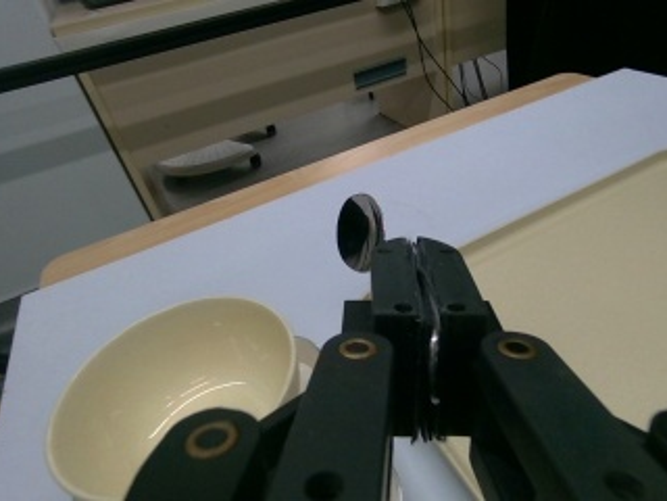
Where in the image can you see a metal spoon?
[359,232]

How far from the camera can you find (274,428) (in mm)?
68

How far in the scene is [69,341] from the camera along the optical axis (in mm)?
378

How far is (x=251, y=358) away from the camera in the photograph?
0.917ft

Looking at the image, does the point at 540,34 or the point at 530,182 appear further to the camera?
the point at 540,34

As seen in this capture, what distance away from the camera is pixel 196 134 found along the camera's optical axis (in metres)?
1.468

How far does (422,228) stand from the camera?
0.409m

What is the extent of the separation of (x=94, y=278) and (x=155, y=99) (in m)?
1.074

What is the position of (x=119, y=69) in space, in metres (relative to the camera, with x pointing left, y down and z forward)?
(0.589, -0.499, 1.290)

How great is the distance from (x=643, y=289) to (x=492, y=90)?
1.787 metres

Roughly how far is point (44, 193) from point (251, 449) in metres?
1.510

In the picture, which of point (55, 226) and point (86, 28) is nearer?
point (86, 28)

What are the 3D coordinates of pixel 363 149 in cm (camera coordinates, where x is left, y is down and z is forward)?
(-4.2, -13.7, 61.3)

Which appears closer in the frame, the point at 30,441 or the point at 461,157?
the point at 30,441

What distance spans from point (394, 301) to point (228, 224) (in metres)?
0.413

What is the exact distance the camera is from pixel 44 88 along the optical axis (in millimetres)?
1210

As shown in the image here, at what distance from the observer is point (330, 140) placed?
207.2 cm

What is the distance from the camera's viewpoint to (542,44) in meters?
1.345
